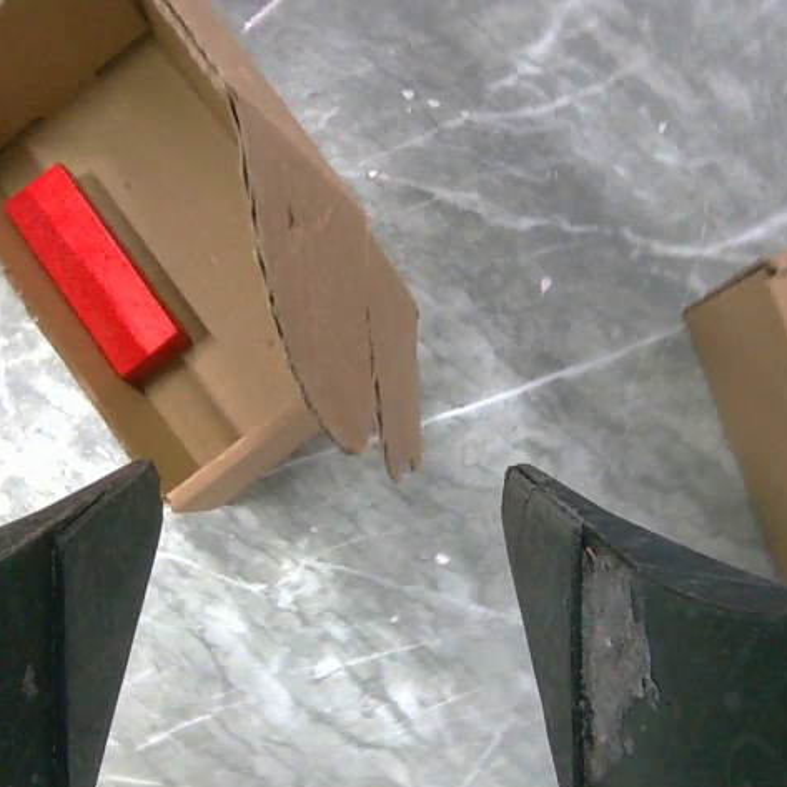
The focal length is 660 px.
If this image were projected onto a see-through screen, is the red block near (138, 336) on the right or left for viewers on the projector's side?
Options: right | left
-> left
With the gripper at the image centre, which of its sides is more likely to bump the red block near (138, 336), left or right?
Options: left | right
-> left
